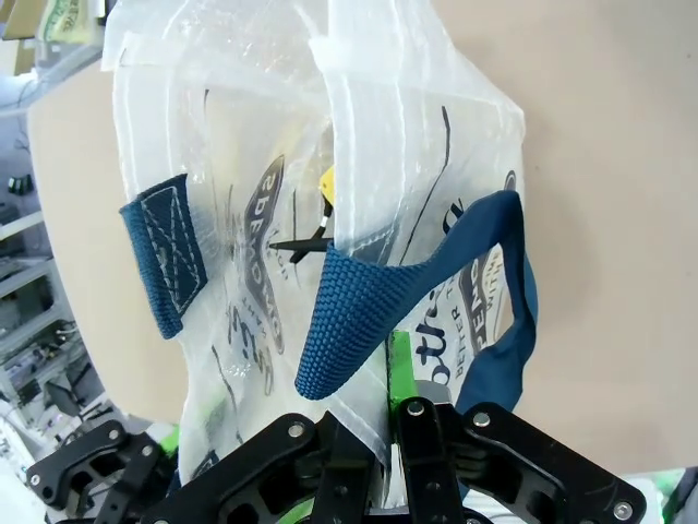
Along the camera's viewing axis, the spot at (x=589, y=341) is 346 mm out.
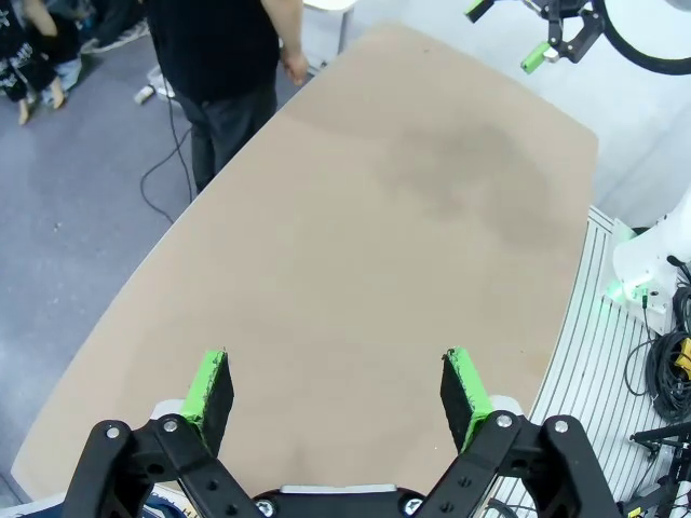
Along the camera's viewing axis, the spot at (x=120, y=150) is 1624 mm out.
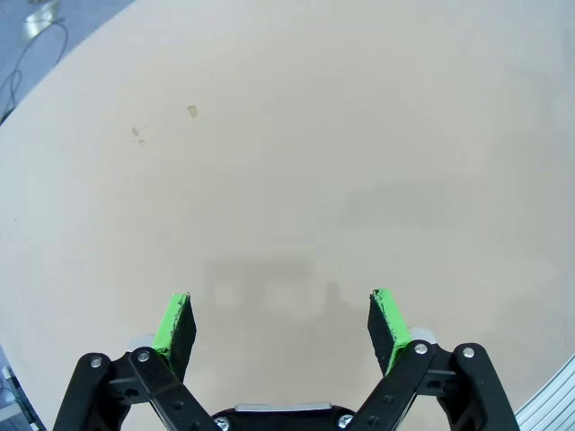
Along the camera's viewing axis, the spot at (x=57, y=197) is 273 mm out.
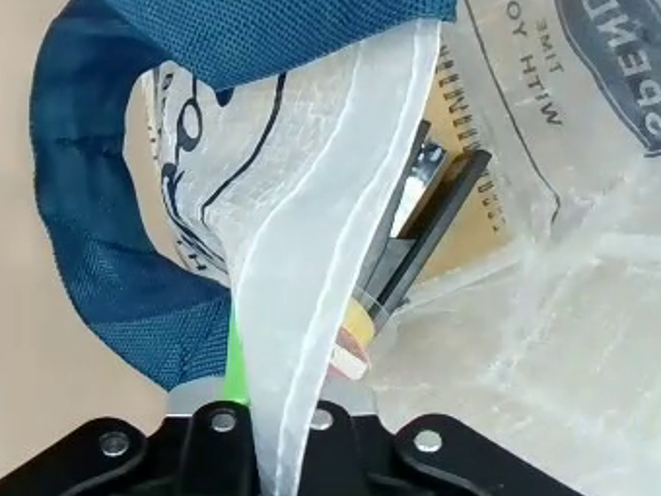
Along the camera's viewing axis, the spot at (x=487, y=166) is 373 mm out.
